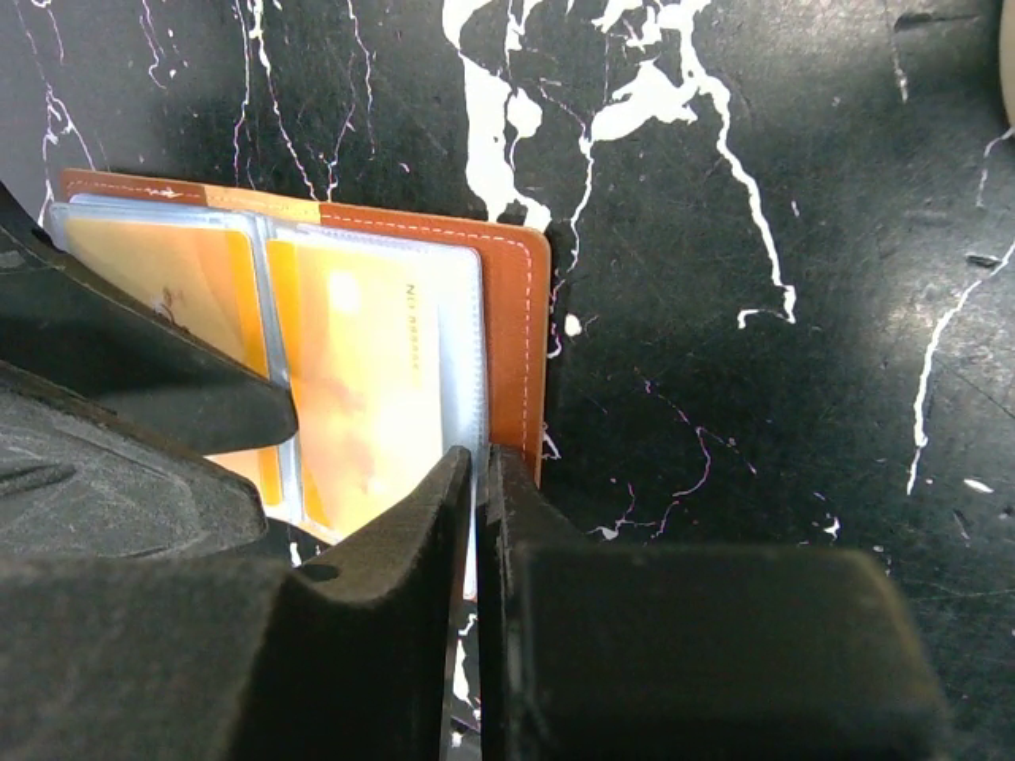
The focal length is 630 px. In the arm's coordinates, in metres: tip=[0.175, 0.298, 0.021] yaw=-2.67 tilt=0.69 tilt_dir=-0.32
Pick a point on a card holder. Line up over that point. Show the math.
Card holder: pixel (511, 340)
Where the gripper would land: (474, 456)
Gap right in the image: about 0.008 m
Gap up in the image: about 0.029 m
Image right, in the arm's axes = (cos(yaw), sin(yaw)) = (cos(-2.67), sin(-2.67)) = (-0.891, -0.454)
Image up, in the arm's axes = (-sin(yaw), cos(yaw)) = (0.454, -0.891)
Move = gap right * image right + gap up * image up = 0.008 * (-0.891, -0.454) + 0.029 * (0.454, -0.891) = (0.006, -0.029) m
New position = tip + move = (0.175, 0.298) + (0.006, -0.029) = (0.181, 0.269) m
Length of the move = sqrt(0.006^2 + (-0.029)^2) = 0.030 m
Lined up before moving (within 0.02 m)? 0.030 >= 0.02, so no
